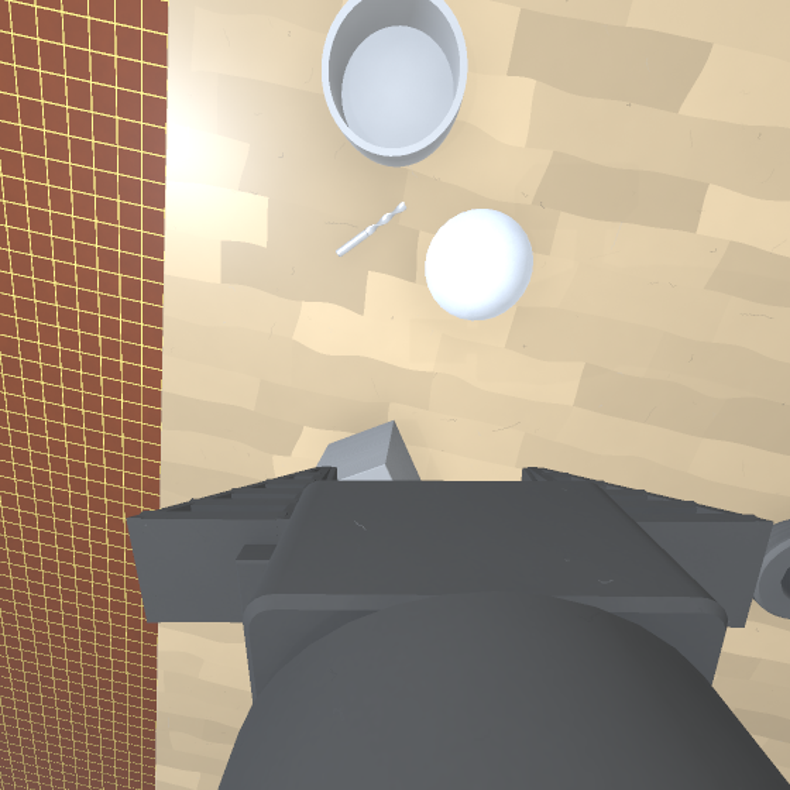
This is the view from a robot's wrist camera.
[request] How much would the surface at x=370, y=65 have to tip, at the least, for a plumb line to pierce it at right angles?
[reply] approximately 0 degrees
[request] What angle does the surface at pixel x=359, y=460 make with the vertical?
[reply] approximately 0 degrees
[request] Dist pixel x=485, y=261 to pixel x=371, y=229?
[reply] approximately 0.10 m
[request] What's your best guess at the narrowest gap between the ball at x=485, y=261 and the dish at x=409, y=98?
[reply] approximately 0.04 m
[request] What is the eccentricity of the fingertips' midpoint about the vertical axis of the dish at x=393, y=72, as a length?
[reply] approximately 0.17 m
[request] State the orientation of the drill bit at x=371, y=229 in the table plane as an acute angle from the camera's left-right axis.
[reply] approximately 33 degrees
